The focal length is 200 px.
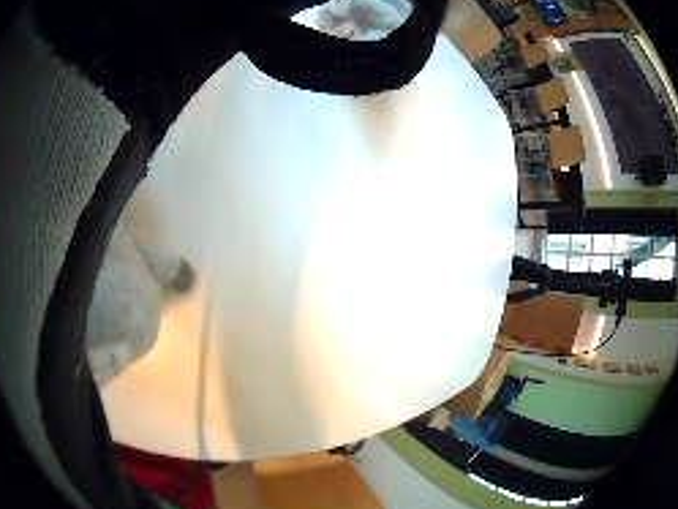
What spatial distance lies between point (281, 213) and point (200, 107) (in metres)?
0.09

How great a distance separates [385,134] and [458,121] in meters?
0.18

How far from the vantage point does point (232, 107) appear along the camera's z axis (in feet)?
0.35

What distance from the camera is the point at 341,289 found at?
0.16 meters

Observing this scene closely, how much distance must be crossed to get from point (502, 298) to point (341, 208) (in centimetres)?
47.3

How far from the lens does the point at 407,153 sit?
7.50 inches

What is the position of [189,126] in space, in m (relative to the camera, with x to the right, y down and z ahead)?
(-0.092, -0.081, 0.094)

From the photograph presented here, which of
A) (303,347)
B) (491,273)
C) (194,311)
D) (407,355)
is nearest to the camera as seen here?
(194,311)

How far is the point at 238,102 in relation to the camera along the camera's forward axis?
107 mm

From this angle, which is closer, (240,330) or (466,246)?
(240,330)

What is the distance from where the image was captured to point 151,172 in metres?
0.09

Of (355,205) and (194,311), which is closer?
(194,311)

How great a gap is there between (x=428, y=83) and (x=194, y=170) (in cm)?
30.2

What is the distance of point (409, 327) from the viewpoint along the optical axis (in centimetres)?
21.2

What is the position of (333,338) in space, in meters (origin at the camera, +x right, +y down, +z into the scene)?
(-0.004, 0.070, 0.164)

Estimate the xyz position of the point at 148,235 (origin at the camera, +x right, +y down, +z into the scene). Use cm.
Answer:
(-11.1, -1.1, 8.9)

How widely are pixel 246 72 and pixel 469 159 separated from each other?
1.015 ft

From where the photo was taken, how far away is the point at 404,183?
19.0 centimetres

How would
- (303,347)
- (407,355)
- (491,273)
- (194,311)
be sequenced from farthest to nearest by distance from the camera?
(491,273)
(407,355)
(303,347)
(194,311)

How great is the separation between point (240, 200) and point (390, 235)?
5.07 inches

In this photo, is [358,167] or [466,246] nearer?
[358,167]

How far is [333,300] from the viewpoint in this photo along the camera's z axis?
160mm

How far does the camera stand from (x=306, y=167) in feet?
0.45
